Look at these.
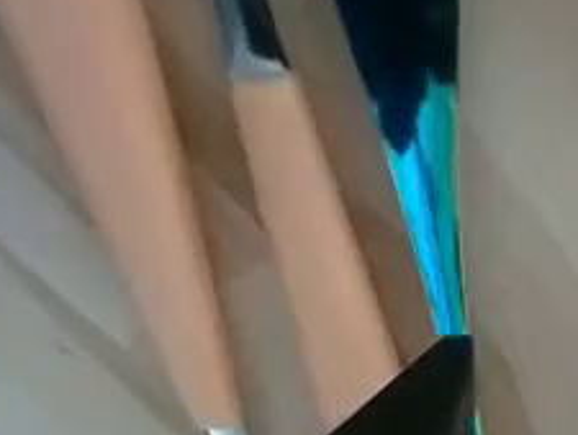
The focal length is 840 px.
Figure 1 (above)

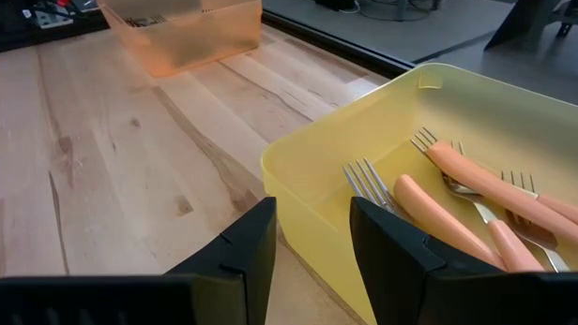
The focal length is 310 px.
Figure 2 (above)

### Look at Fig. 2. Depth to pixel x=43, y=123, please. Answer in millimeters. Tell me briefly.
About 334 millimeters from the camera.

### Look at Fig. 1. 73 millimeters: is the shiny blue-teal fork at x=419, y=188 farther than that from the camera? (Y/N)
Y

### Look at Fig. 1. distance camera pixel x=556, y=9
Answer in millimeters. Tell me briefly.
Estimated at 126 millimeters.

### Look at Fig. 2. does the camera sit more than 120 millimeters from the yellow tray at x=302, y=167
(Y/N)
Y

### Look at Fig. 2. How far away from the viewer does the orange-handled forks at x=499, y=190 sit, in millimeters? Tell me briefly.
Maybe 205 millimeters.

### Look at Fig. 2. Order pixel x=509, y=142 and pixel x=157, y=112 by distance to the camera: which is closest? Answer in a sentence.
It's pixel x=509, y=142.

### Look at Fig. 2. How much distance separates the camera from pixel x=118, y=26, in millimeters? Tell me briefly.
Roughly 418 millimeters.

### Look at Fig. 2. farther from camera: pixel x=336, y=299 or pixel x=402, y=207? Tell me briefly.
Pixel x=402, y=207, by depth.

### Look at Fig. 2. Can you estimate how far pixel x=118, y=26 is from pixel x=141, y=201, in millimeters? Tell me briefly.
Straight line: 305 millimeters.

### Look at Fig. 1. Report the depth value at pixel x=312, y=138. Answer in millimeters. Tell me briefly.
146 millimeters from the camera.

